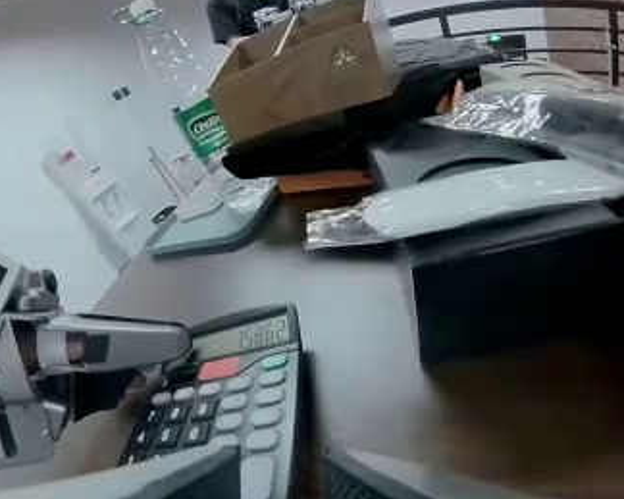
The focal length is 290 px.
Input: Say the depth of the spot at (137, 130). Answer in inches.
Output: approx. 99.4in
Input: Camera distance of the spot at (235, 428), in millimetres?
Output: approx. 134mm
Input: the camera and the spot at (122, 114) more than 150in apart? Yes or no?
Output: no
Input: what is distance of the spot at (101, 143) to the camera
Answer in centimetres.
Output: approx. 217.6cm
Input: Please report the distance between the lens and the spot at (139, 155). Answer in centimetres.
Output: approx. 253.8cm
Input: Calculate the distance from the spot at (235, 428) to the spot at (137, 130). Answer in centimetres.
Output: approx. 317.4cm
